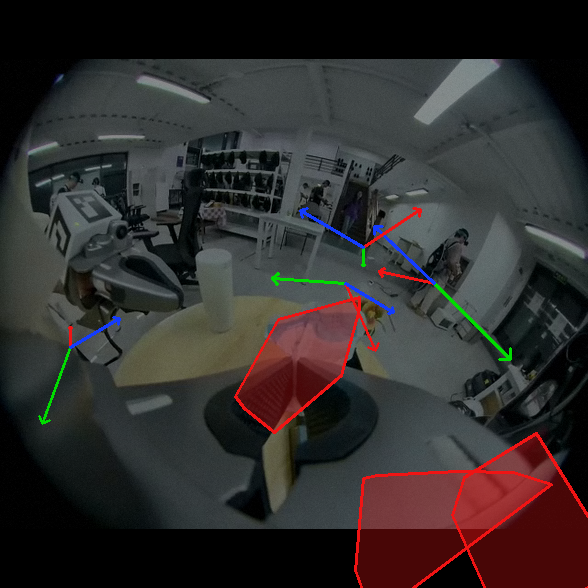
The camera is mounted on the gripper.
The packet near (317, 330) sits 118 millimeters from the camera.
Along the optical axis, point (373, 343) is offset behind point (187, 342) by 1090 millimeters.
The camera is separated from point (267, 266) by 2129 millimeters.
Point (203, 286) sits 219 millimeters from the camera.
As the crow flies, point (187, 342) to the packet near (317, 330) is 286 millimeters.
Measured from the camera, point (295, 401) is 105 millimeters away.
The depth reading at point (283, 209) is 2804 millimeters.
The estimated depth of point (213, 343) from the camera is 259 millimeters.
